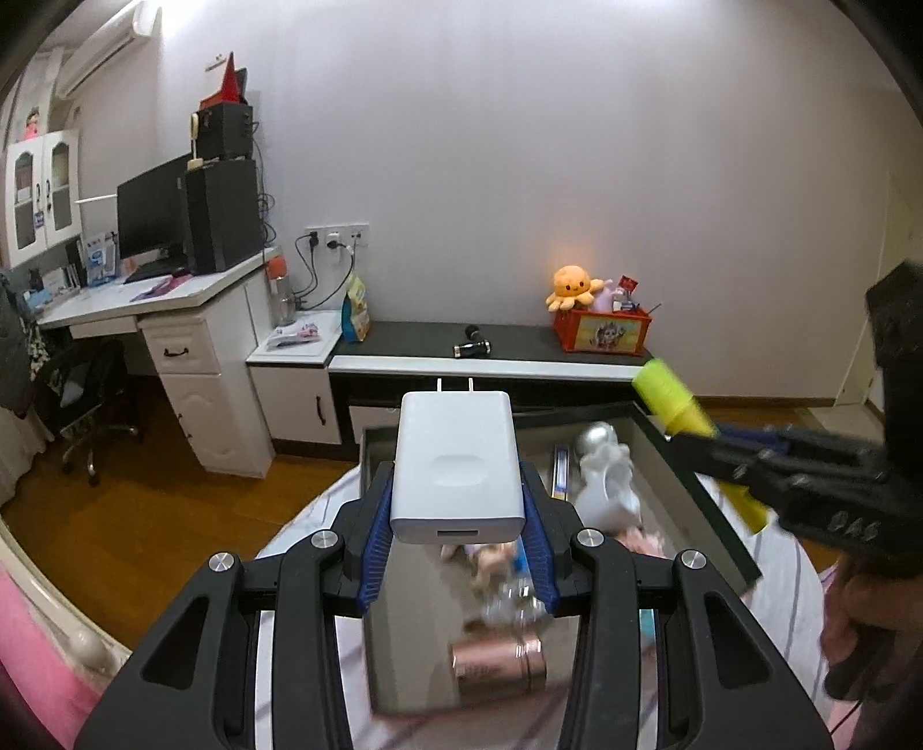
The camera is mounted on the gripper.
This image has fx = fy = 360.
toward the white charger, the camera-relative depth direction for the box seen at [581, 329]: closer
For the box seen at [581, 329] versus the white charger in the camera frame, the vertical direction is up.
